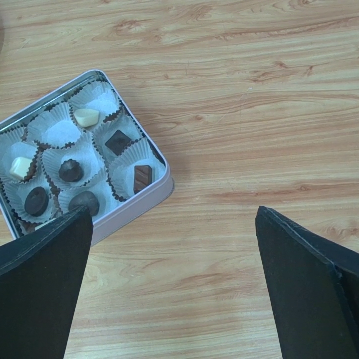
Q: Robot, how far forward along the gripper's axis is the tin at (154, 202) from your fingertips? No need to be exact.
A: 14 cm
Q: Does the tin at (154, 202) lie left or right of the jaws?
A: left
